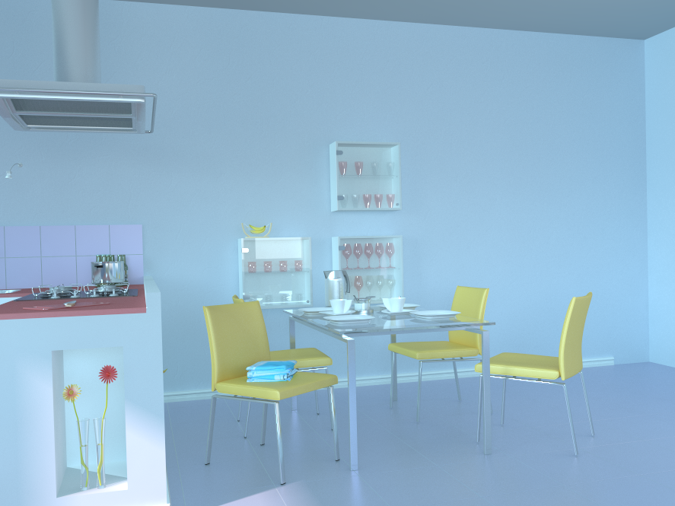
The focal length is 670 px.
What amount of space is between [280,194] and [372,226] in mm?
673

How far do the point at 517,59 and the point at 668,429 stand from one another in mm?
2814

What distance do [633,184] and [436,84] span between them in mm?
1783

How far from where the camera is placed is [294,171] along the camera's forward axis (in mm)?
4479

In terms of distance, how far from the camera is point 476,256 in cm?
485

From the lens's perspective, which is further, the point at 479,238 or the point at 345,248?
the point at 479,238

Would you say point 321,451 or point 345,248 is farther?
point 345,248

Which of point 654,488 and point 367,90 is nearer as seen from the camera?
point 654,488

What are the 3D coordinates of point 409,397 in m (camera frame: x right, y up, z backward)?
(0.45, -0.90, -4.20)

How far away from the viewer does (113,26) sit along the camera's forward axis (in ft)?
13.7

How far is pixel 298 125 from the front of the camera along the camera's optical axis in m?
4.49

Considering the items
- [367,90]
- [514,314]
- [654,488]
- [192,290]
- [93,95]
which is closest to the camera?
[654,488]

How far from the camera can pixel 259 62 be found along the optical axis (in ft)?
14.5

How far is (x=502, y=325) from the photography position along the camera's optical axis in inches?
193

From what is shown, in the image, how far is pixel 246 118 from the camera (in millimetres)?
4392

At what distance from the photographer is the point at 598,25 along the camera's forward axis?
4883mm

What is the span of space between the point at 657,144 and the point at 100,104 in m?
4.10

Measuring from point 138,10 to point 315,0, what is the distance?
110 cm

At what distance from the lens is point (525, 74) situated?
196 inches

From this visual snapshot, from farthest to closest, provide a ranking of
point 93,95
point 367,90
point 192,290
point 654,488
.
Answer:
1. point 367,90
2. point 192,290
3. point 93,95
4. point 654,488

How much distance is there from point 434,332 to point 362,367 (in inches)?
22.9

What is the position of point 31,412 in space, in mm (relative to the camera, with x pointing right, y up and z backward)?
(-1007, -526, -2211)

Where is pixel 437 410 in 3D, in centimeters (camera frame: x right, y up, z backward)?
(57, -90, -385)
